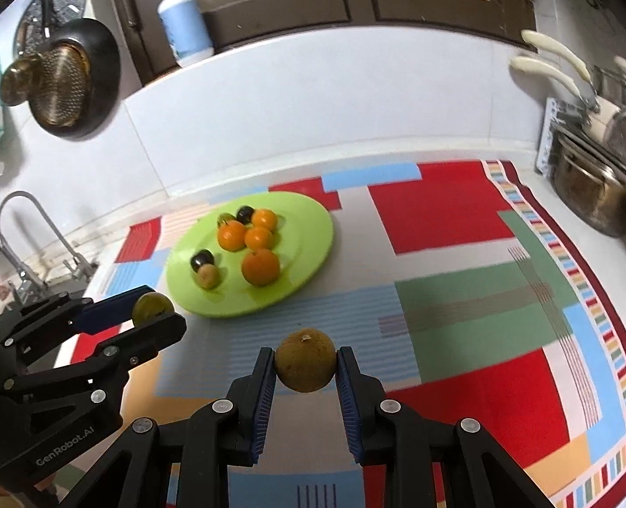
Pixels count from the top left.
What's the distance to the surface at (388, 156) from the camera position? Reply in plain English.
From the viewpoint of this photo, the surface at (388, 156) is 400 mm away.
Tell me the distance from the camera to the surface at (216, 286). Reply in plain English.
From the lens, the surface at (216, 286) is about 298 mm away.
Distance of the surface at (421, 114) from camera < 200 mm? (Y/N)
N.
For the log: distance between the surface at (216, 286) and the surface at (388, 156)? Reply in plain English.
In the real scene, the surface at (216, 286) and the surface at (388, 156) are separated by 317 mm, point to point.
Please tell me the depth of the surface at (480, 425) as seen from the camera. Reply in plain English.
The photo places the surface at (480, 425) at a depth of 57 mm.
